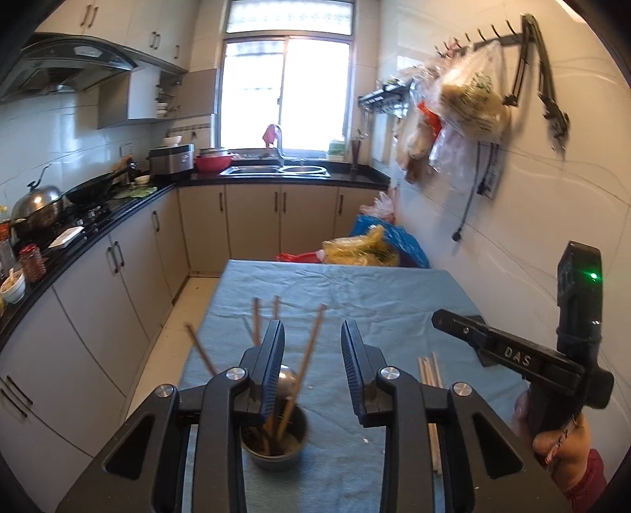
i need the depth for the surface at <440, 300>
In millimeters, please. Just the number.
598
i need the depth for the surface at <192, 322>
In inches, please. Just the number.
53.9
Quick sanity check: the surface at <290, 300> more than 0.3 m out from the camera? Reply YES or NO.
YES
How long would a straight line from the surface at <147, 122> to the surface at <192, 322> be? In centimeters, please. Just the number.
164.0
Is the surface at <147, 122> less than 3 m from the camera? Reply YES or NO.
YES
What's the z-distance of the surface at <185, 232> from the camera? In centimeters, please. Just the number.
159.0
